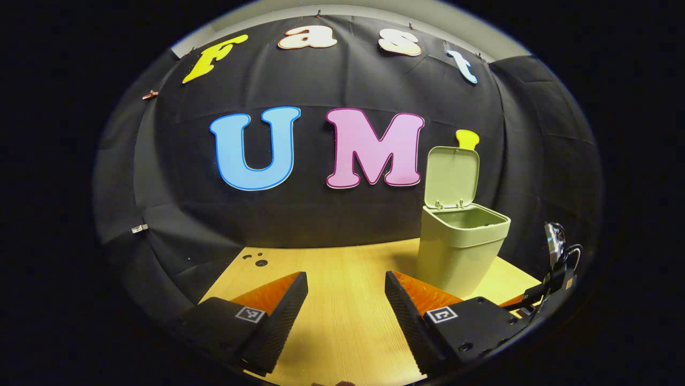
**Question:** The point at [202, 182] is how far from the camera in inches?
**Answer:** 19.4 in

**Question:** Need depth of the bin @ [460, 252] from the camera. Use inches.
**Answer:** 11.3 in

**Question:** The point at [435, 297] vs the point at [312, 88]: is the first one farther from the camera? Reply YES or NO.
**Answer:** NO

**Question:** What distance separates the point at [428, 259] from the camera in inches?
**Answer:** 15.6 in

